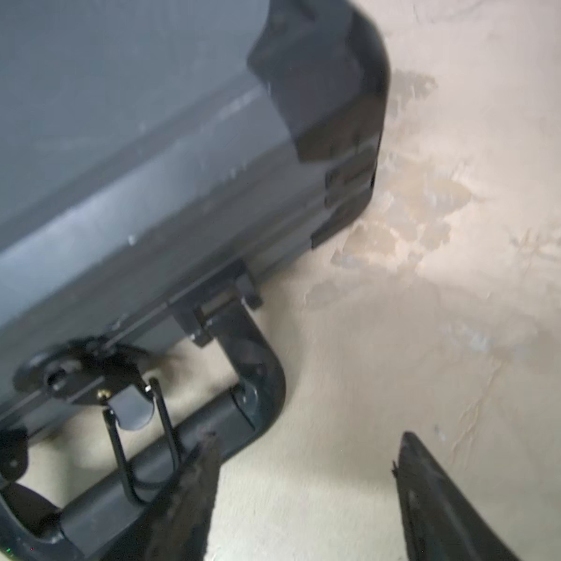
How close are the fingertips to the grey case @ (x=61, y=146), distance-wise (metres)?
The gap is 0.119 metres.
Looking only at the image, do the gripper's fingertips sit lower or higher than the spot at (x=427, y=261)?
The gripper's fingertips are lower in the image.
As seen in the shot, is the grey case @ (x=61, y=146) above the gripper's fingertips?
Yes.
